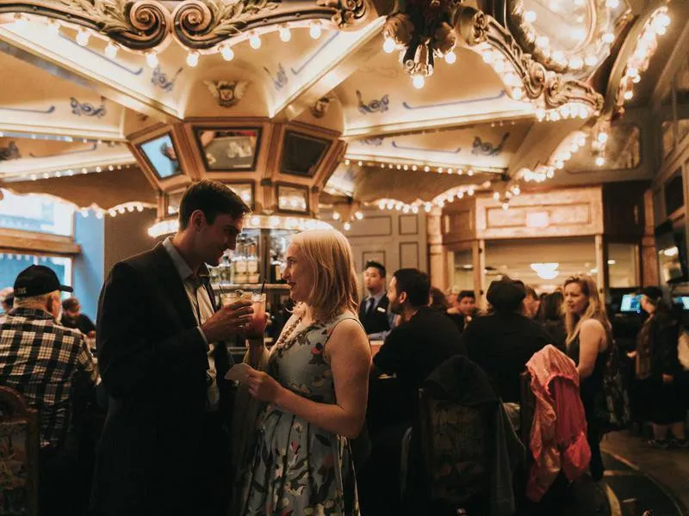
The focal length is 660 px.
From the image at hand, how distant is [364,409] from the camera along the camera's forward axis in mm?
1972

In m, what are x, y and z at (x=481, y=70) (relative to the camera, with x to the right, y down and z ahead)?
(1.11, -1.53, 5.36)

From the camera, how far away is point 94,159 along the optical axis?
22.7 ft

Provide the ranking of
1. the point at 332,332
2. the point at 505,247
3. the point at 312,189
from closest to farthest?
the point at 332,332, the point at 312,189, the point at 505,247

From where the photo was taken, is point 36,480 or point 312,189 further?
point 312,189

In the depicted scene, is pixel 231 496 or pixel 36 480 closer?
pixel 231 496

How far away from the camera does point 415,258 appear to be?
11734 millimetres

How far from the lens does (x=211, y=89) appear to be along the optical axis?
4934 millimetres

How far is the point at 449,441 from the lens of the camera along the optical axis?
3.08 meters

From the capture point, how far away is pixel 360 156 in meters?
7.16

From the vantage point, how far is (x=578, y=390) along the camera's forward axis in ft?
12.7

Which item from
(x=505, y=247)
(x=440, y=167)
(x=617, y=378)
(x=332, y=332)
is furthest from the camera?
(x=505, y=247)

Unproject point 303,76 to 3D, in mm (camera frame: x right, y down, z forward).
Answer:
(-288, -1282, 4625)

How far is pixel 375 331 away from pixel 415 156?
7.09 ft

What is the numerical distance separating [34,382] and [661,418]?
6058 millimetres

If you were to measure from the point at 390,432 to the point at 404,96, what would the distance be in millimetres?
3257

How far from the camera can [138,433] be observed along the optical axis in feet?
6.20

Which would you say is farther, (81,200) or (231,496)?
(81,200)

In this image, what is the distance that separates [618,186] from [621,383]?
23.9 ft

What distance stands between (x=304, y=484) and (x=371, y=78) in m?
4.23

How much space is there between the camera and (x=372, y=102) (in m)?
5.79

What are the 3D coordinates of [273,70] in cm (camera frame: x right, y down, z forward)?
(-53, -139, 487)

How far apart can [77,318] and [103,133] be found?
325 centimetres
